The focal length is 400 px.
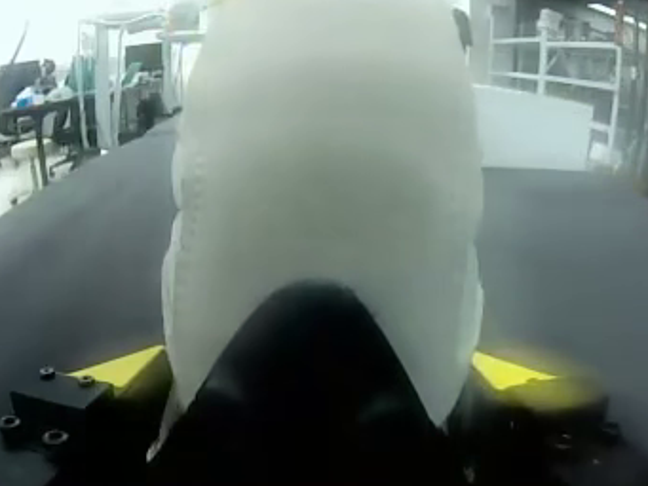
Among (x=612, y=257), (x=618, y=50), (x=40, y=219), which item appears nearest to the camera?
(x=612, y=257)

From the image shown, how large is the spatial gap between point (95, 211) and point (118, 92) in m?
2.101

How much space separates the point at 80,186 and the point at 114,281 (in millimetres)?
204

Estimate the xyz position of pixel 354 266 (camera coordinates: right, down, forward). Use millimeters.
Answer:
(5, 4, 70)

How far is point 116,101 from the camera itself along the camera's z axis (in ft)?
6.363

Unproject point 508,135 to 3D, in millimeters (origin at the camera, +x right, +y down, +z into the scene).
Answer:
(231, -131, 451)

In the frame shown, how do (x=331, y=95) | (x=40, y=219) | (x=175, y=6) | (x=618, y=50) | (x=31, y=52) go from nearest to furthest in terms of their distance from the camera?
(x=331, y=95) < (x=40, y=219) < (x=175, y=6) < (x=618, y=50) < (x=31, y=52)

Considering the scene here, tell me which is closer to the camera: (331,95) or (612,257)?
(331,95)

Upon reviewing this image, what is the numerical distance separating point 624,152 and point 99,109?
382.9 centimetres

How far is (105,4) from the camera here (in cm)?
149.1

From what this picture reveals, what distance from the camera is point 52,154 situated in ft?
9.279

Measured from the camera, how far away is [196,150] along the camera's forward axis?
70mm

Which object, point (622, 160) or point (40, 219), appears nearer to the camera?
point (40, 219)

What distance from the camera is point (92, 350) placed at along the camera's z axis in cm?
13.6

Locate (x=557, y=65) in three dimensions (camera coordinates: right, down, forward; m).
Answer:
(2.440, -1.786, 3.339)

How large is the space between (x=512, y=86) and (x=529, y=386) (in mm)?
5197

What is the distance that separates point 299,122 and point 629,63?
3677mm

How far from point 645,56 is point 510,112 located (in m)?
3.258

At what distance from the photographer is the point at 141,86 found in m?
3.682

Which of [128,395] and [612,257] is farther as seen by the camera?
[612,257]

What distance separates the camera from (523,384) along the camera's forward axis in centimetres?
7.8

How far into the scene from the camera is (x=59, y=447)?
0.057 m

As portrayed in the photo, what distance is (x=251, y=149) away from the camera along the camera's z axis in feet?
0.222
